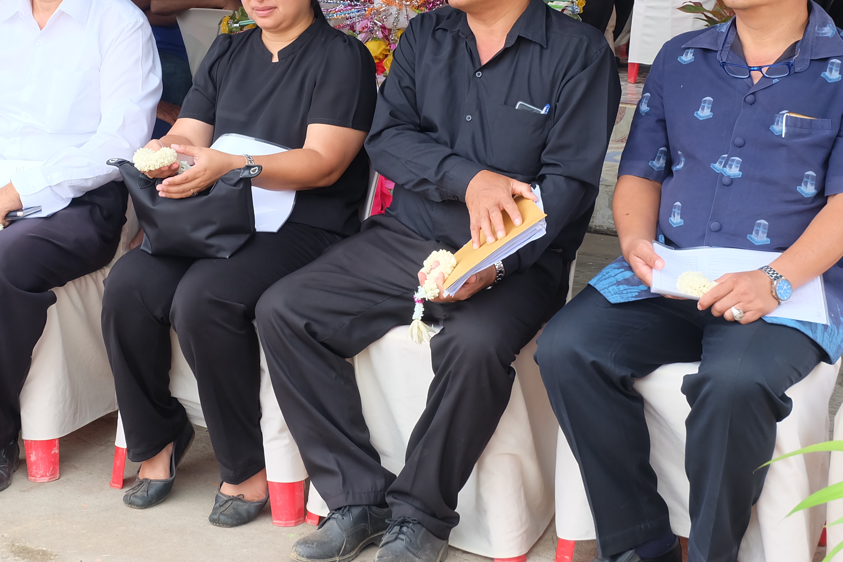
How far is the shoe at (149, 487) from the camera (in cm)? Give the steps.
Edges: (193, 426), (126, 505)
Physical size across the line of sight ≈ 21.2 cm
Size in the image = sqrt((193 - 126)^2 + (505 - 426)^2) = 104 px
Focal length ≈ 1970 px
Depth = focal length * physical size / size in the image = 1970 * 21.2 / 104 = 401.6 cm
